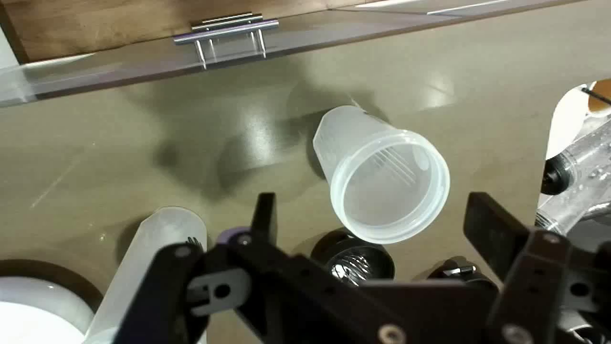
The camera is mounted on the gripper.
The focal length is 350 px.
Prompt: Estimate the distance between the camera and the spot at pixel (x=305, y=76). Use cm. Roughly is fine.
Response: 34cm

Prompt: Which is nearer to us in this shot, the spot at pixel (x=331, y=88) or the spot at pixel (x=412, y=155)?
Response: the spot at pixel (x=412, y=155)

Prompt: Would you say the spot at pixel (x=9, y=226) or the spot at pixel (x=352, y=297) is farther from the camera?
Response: the spot at pixel (x=9, y=226)

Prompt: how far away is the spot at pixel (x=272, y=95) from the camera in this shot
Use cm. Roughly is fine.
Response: 35cm

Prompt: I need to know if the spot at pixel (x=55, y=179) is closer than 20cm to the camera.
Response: no

